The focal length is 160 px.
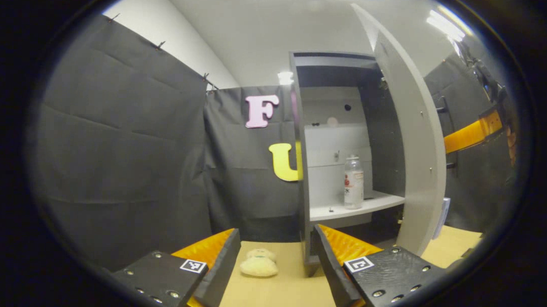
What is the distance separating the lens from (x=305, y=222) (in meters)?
0.435

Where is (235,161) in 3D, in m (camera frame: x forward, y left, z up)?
(1.131, 0.273, -0.068)

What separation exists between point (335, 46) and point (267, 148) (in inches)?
94.42

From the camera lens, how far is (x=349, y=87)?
0.769 meters

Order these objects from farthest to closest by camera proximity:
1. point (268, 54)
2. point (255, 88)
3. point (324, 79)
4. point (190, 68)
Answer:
point (268, 54)
point (255, 88)
point (190, 68)
point (324, 79)

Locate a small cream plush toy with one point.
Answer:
(259, 266)

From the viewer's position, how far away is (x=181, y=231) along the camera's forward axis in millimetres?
757

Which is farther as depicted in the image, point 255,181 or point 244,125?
point 244,125

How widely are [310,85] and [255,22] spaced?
1943mm

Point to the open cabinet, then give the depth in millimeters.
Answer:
[337, 112], 763 millimeters

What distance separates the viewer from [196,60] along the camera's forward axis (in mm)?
1661

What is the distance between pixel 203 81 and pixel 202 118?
44.8 centimetres

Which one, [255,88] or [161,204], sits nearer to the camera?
[161,204]

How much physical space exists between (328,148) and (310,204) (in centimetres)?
31.0

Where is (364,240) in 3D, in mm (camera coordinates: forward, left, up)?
(502, -378, -419)

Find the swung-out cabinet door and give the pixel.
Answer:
[416, 162]

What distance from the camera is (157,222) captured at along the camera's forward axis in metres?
0.621

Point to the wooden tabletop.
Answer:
(276, 293)

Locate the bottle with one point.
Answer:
(352, 182)

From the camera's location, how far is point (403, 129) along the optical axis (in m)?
0.414

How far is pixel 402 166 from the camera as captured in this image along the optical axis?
443 millimetres

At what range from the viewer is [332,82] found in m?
0.692
